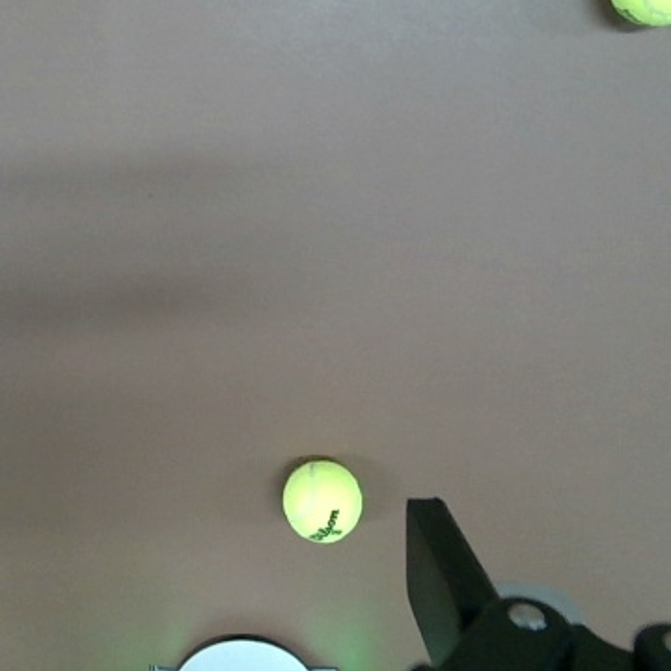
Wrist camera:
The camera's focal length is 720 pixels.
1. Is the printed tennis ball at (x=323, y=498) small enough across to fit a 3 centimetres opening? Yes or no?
no
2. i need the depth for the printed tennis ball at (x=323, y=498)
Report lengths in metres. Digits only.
0.605
